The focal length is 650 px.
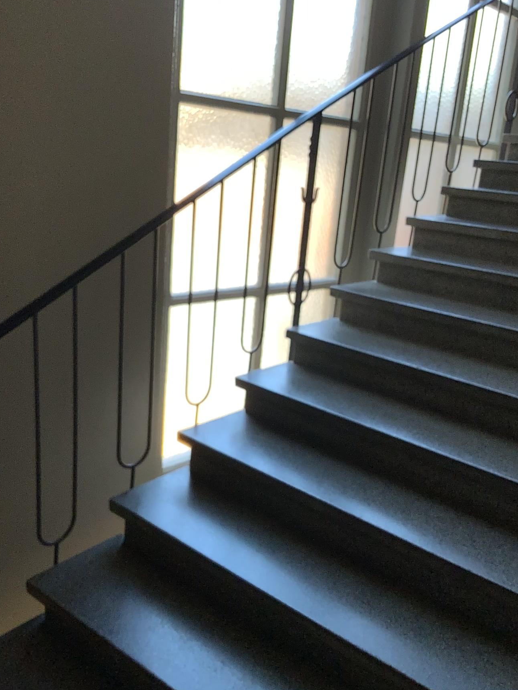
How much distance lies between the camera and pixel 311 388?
8.70ft

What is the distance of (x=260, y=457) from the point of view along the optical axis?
2335 mm

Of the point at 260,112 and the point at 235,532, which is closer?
the point at 235,532

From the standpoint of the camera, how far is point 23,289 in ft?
7.19

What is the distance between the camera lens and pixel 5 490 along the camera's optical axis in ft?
7.37

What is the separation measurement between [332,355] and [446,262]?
0.80 m

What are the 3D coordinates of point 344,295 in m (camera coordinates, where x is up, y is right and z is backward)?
(0.23, 0.40, -3.01)

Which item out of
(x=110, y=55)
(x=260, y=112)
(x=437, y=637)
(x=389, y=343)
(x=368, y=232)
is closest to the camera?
(x=437, y=637)

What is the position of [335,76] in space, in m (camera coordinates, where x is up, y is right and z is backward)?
(1.40, 0.40, -3.37)

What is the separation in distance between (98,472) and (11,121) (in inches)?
52.8

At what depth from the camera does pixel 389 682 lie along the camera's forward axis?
5.38 feet

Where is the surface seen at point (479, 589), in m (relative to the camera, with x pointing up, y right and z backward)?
(-0.67, 0.60, -1.76)

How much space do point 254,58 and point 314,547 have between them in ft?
7.27

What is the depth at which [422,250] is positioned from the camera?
3.39 m

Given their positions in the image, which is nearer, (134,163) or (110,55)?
(110,55)

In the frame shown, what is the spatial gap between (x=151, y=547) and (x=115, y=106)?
1520 millimetres

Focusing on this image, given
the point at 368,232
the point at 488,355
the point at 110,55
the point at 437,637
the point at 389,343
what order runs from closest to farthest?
the point at 437,637, the point at 110,55, the point at 488,355, the point at 389,343, the point at 368,232

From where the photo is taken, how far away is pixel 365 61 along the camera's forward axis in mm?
3454

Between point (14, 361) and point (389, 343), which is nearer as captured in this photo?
point (14, 361)

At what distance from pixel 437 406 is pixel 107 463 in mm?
1323

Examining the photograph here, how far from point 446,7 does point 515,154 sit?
913 mm

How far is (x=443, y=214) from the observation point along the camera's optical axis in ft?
11.5

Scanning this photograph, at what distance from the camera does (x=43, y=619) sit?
2.05 metres
